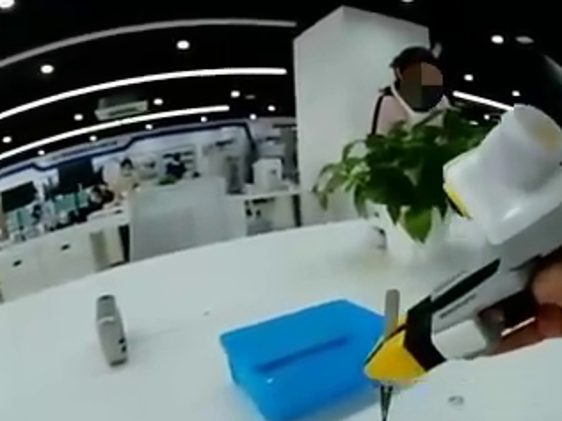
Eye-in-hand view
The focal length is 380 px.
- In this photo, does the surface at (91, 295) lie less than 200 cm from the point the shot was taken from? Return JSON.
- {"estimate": true}
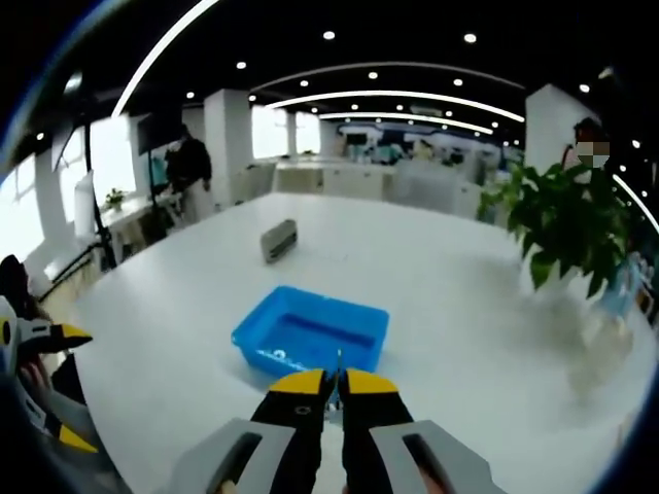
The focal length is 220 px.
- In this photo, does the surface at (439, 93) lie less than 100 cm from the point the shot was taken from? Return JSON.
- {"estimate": false}
